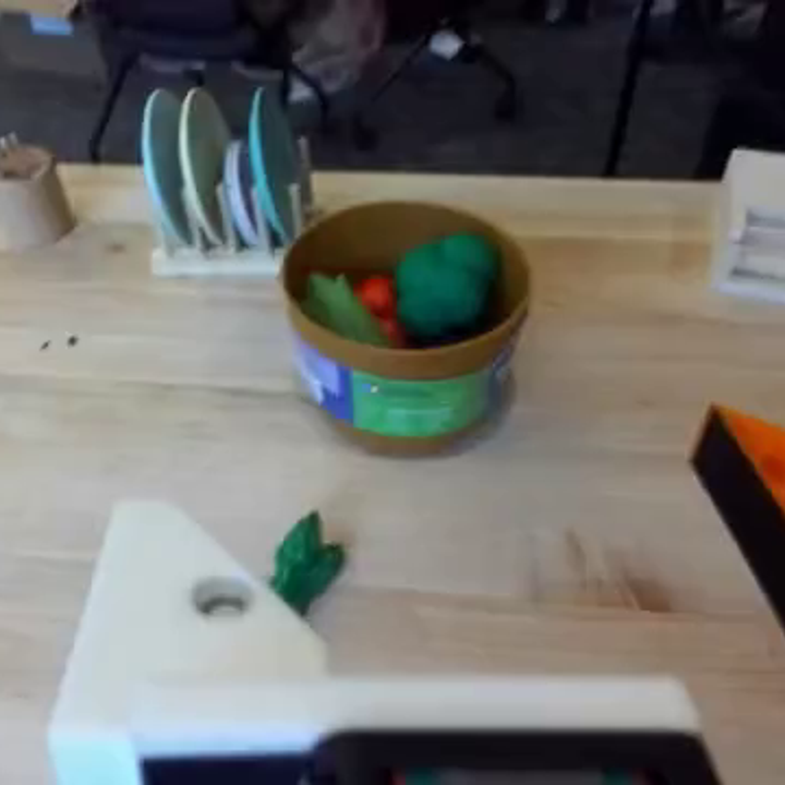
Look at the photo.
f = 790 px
* **the bucket at x=408, y=330 ↔ the vegetable at x=304, y=563 distance:** 14.9cm.
* **object width the bucket at x=408, y=330:** 11.9cm.
* **which nearer the vegetable at x=304, y=563 or the holder at x=27, y=199:** The vegetable.
